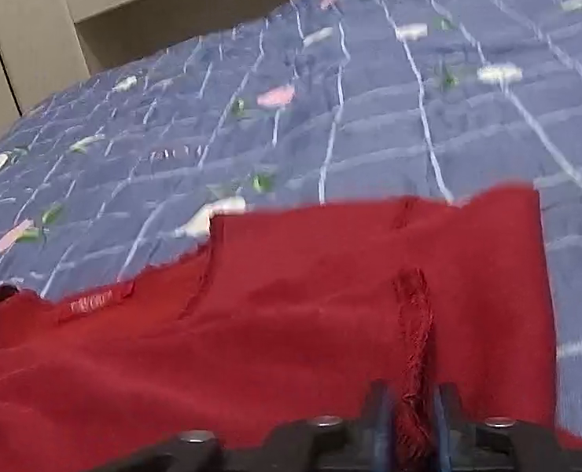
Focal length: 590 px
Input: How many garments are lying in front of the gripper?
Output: There is one garment.
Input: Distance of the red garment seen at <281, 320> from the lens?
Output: 21.7 centimeters
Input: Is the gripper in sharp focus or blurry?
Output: Blurry.
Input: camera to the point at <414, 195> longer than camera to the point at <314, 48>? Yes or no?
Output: no
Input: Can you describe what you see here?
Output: A red garment with frayed edges lies on a blue cloth patterned with pale lines and white and pink flowers. The dark, blurry tips of a gripper show at the bottom edge. A plain beige surface is visible in the top left corner.
